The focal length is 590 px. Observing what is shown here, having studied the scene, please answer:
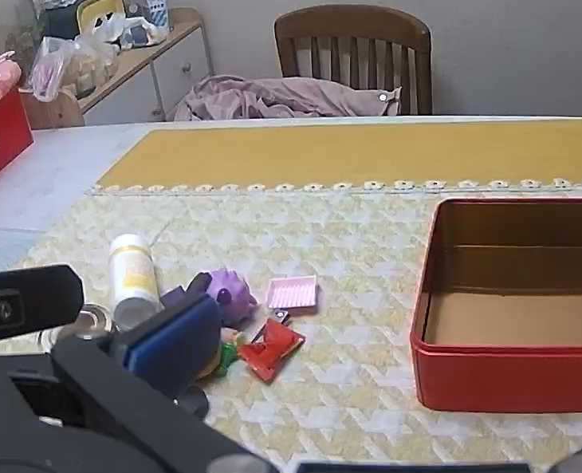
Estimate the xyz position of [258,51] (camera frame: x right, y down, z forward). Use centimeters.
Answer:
(-9.5, -48.0, 151.4)

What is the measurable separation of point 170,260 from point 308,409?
0.850ft

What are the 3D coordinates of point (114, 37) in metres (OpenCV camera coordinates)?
(-0.435, -0.451, 1.317)

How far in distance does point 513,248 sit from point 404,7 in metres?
1.016

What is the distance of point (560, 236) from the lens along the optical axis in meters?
0.489

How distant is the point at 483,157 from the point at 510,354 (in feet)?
1.245

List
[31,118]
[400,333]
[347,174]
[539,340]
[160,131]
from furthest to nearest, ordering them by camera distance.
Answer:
[31,118], [160,131], [347,174], [400,333], [539,340]

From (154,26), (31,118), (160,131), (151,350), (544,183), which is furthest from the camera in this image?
(154,26)

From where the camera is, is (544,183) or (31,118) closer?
(544,183)

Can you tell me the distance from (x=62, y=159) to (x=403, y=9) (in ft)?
2.922

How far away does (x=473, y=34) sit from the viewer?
133.9 cm

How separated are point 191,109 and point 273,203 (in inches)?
27.48

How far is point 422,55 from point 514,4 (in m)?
0.312

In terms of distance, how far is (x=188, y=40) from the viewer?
1.426 meters

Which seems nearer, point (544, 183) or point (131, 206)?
point (544, 183)

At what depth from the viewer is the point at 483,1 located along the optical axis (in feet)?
4.220

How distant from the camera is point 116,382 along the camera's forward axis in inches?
3.17

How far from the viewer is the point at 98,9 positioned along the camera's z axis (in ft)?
4.203

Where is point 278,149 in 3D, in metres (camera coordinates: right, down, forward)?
(-0.017, -0.114, 0.786)

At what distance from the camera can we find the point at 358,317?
0.496 metres

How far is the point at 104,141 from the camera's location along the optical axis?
92.9 cm

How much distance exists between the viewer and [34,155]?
941mm

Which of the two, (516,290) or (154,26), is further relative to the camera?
(154,26)
